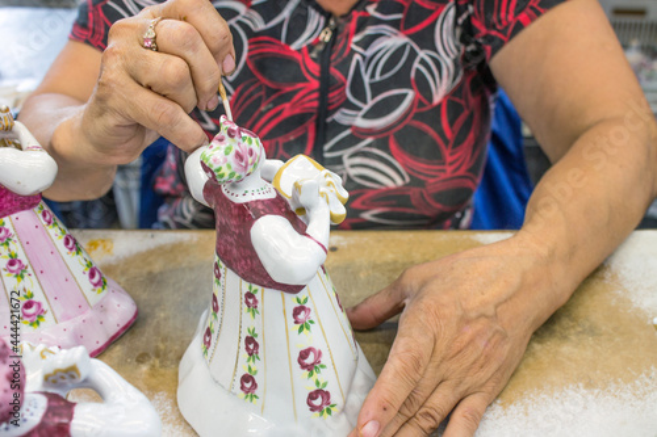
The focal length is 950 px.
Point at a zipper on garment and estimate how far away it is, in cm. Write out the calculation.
Location: (323, 84)
Opposite edges: (319, 163), (331, 16)
Span in pixels = sqrt((331 - 319)^2 + (163 - 16)^2) = 147 px
True span: about 15.0 cm
Depth = focal length * true span / span in pixels = 950 * 15.0 / 147 = 96.9 cm
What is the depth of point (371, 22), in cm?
96.7
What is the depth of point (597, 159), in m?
0.91
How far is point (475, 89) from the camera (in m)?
1.03
